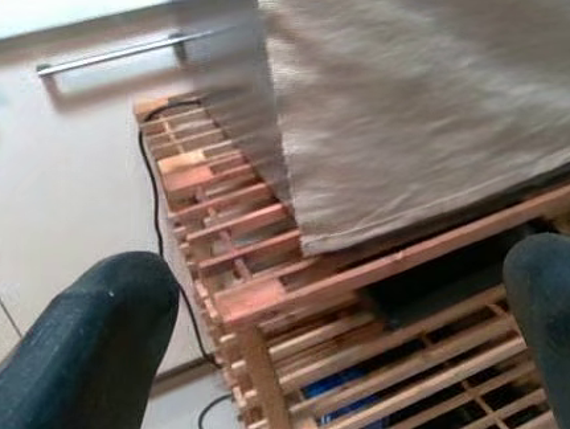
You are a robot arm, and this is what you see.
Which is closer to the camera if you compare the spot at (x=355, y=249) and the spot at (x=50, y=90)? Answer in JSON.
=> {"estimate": "spot at (x=355, y=249)"}
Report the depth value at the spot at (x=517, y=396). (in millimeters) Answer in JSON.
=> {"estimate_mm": 736}
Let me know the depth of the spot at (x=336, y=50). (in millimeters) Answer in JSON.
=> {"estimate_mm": 325}
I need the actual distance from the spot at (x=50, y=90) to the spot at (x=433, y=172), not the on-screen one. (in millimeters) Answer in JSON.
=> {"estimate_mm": 573}
